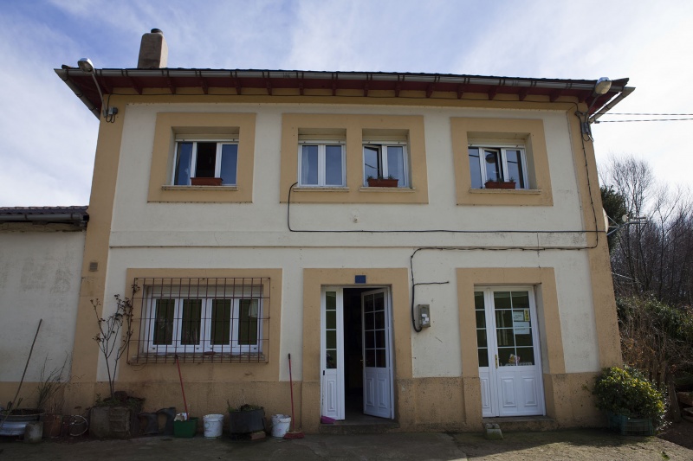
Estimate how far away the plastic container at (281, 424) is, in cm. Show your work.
Endpoints: (281, 414), (281, 438)
Real span ≈ 35.7 cm
Span in pixels = 438 - 414 = 24 px
Focal length ≈ 450 px
Depth = focal length * real span / span in pixels = 450 * 35.7 / 24 = 669.4 cm
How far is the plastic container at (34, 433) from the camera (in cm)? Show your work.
Endpoints: (33, 421), (33, 443)
Real span ≈ 29.8 cm
Span in pixels = 443 - 421 = 22 px
Depth = focal length * real span / span in pixels = 450 * 29.8 / 22 = 609.5 cm
